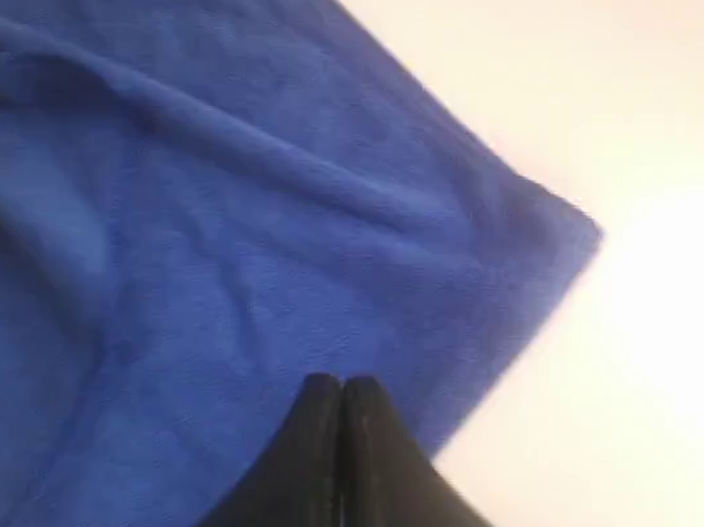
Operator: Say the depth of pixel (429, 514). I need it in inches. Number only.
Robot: 2.9
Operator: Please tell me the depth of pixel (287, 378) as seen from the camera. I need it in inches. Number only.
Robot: 9.7
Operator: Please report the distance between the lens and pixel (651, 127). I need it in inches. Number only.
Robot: 11.4
